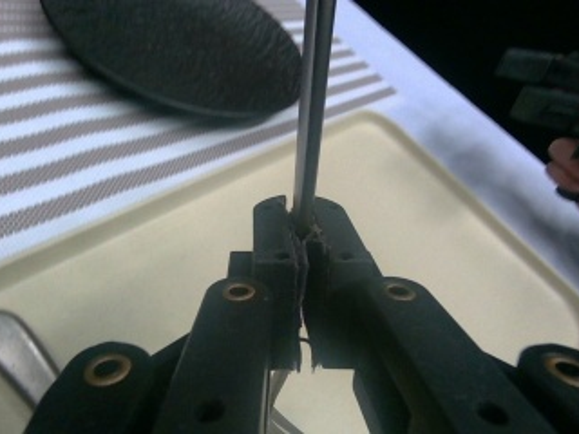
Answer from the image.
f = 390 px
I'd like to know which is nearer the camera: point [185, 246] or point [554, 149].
point [185, 246]
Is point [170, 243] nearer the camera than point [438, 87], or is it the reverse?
point [170, 243]
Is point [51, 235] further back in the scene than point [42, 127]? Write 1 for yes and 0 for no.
0
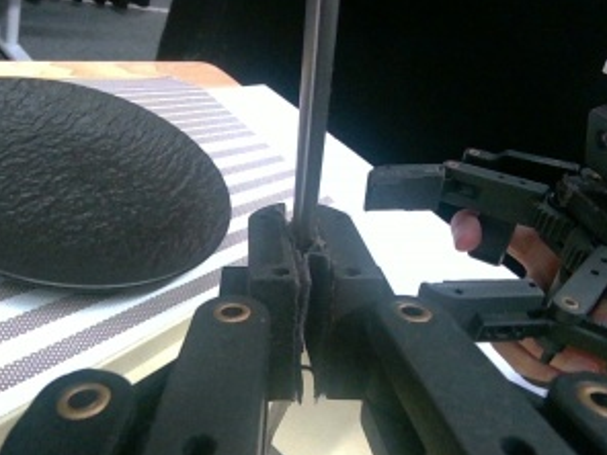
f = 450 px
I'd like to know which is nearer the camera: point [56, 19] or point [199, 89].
point [199, 89]
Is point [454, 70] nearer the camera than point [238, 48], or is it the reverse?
point [454, 70]
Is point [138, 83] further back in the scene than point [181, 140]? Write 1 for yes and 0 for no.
1
